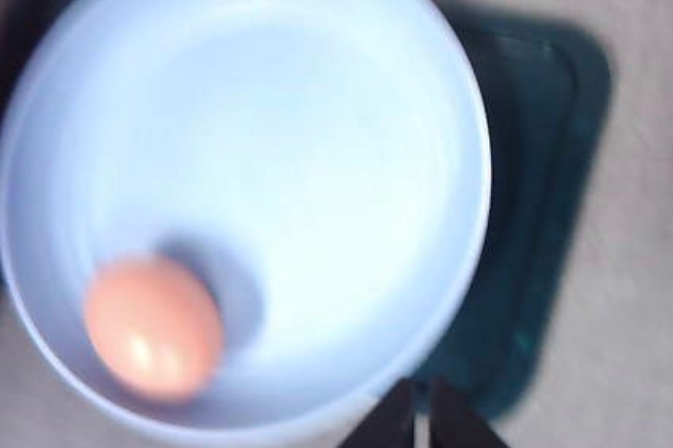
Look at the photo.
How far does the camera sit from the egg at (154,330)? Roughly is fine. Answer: 10 in
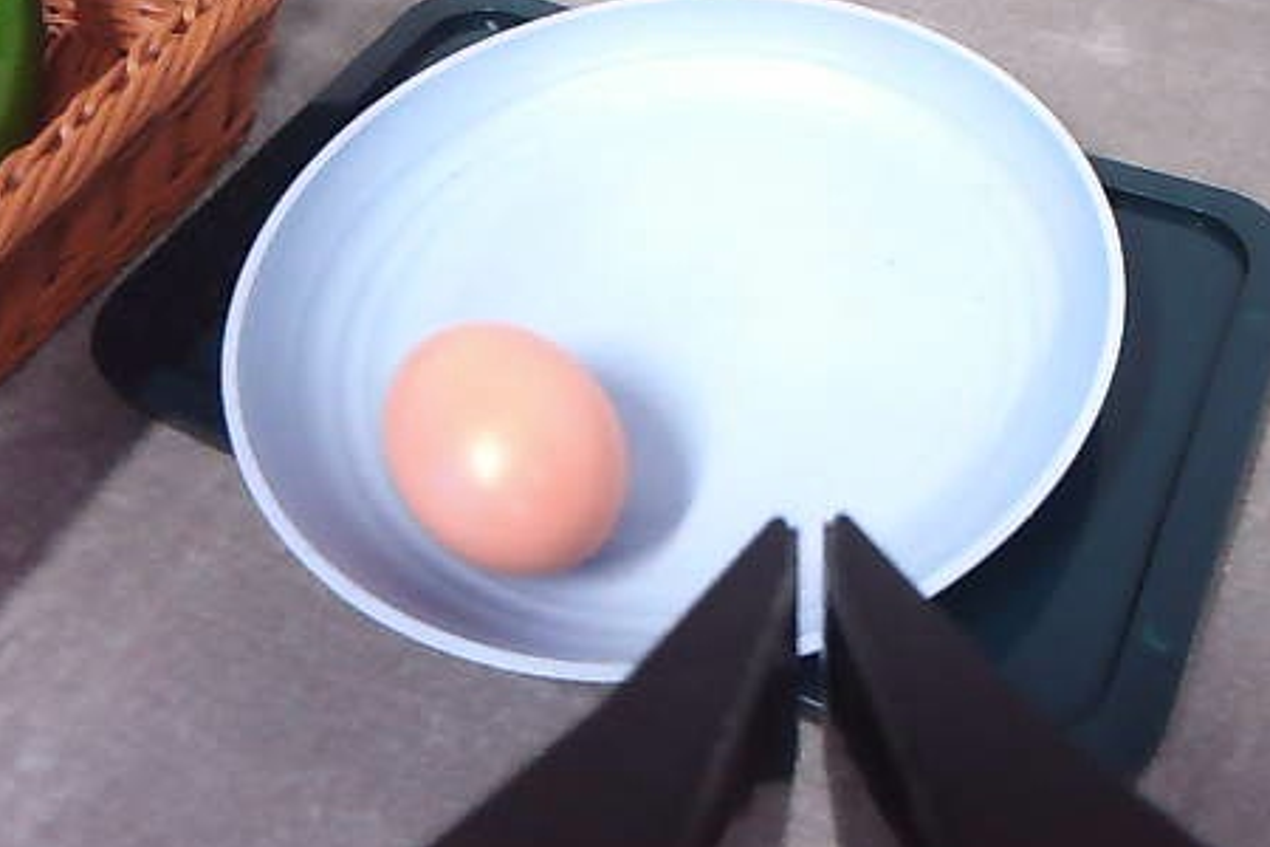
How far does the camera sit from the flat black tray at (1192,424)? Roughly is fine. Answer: 11 in
